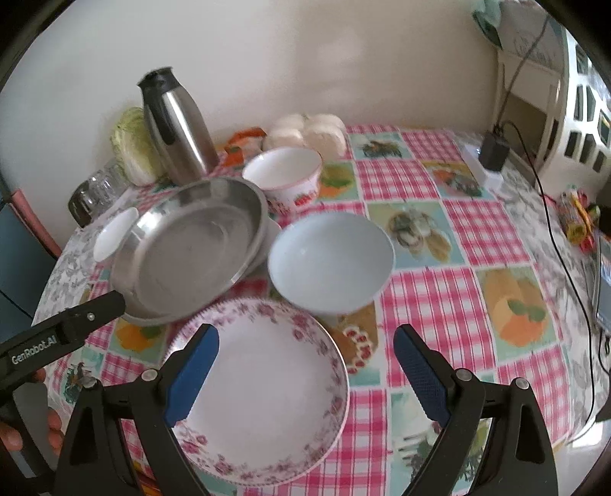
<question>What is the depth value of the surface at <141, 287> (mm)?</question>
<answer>250 millimeters.</answer>
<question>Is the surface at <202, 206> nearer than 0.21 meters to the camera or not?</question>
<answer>No.</answer>
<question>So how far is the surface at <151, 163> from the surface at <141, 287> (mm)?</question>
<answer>369 millimeters.</answer>
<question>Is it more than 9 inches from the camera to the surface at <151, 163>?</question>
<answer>Yes.</answer>
